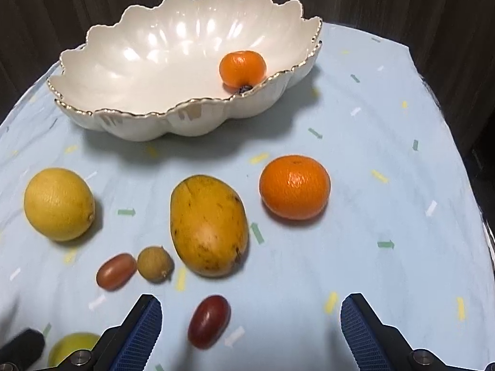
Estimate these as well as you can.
what depth is the small orange at (295, 184) at
I need it in cm.
=> 18 centimeters
what depth is the white scalloped bowl at
I need it in cm.
=> 31 centimeters
what depth is the lemon at (60, 206) at
I need it in cm.
=> 17 centimeters
how wide is the small orange at (295, 184), more than 2 centimeters?
=> Yes
